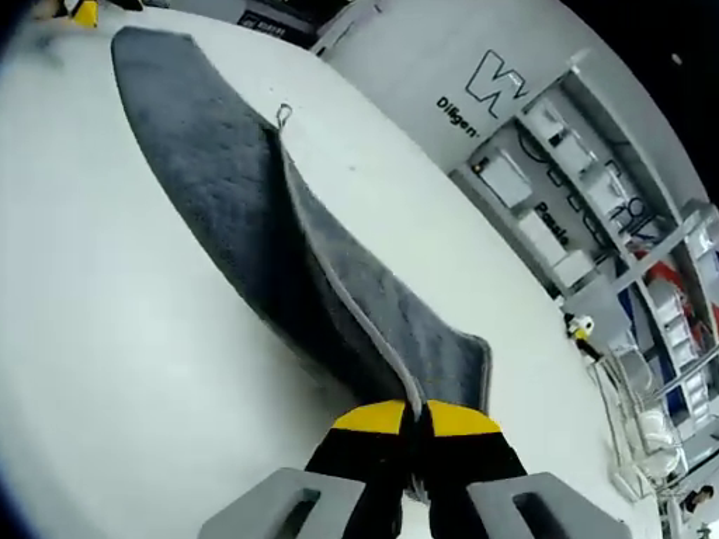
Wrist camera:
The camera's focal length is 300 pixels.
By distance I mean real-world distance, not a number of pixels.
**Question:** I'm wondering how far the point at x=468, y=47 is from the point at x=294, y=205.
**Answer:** 2693 mm

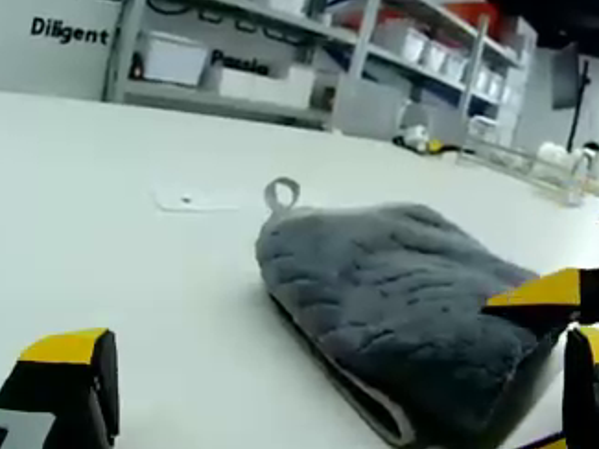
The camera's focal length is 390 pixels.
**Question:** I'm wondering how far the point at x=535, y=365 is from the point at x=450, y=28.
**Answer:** 3895 mm

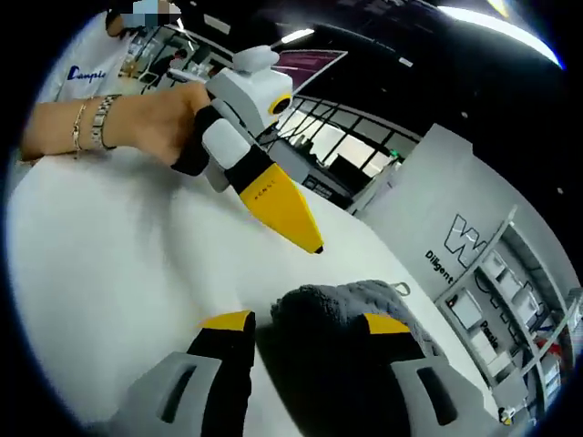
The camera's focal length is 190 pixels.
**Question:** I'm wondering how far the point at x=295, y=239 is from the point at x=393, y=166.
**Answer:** 2753 mm

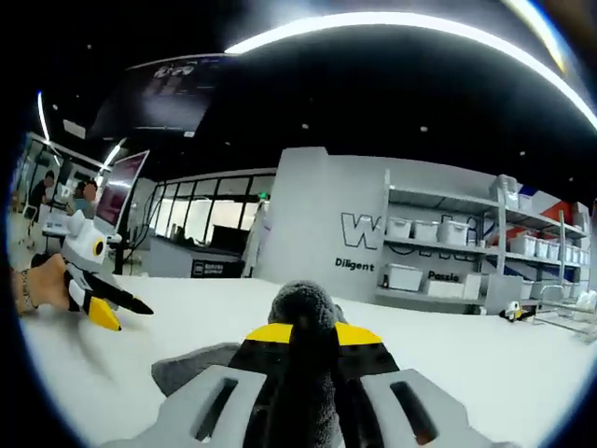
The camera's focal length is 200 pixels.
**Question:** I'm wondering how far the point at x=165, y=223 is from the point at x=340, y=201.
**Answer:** 5246 mm

